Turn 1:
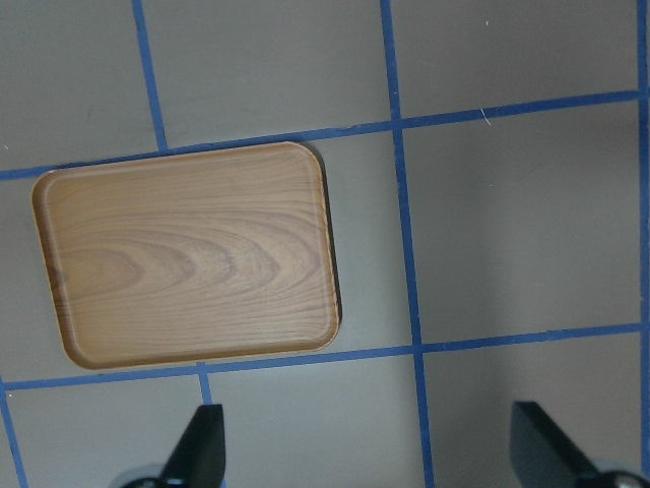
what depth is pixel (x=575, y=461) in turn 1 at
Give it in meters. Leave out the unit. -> 0.112
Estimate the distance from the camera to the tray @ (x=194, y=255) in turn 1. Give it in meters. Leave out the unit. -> 0.506
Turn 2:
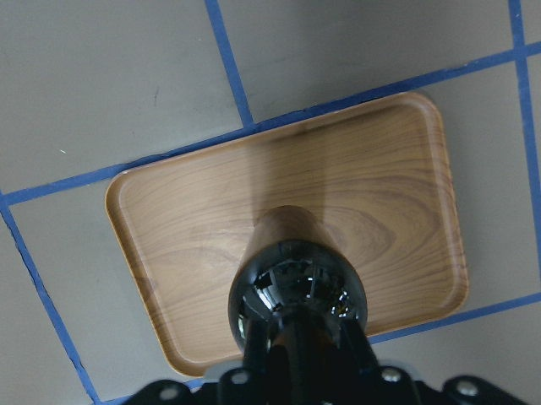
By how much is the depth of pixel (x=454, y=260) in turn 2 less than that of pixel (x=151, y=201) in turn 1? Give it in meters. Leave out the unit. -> 0.115
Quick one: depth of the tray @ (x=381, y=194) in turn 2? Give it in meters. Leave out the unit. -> 0.365
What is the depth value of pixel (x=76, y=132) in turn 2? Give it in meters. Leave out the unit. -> 0.348
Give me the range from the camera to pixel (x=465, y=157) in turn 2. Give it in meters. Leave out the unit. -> 0.360
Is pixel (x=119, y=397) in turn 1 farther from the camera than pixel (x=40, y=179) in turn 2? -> yes
